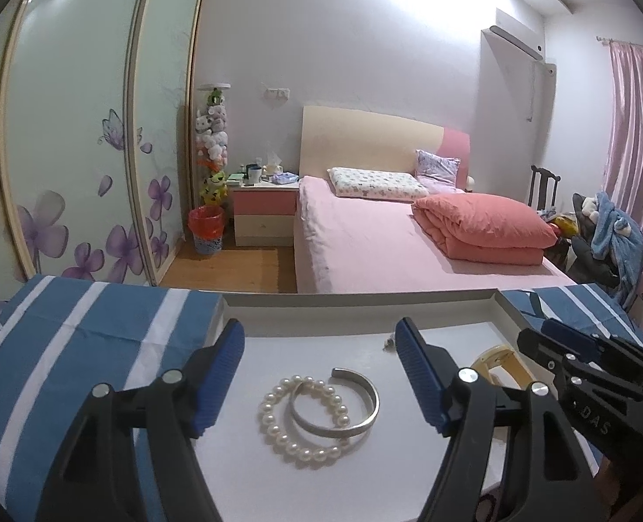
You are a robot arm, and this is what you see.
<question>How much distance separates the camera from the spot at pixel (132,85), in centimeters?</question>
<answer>Depth: 83.3 centimeters.</answer>
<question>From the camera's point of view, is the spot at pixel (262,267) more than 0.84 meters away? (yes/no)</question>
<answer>Yes</answer>
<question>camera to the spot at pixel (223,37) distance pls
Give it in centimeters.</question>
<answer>About 140.8 centimeters from the camera.</answer>
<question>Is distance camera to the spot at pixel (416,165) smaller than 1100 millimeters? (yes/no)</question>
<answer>No</answer>
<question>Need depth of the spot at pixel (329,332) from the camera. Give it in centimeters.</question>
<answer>Close to 25.7 centimeters.</answer>
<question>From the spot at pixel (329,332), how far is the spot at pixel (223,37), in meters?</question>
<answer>Roughly 2.247 meters in a straight line.</answer>
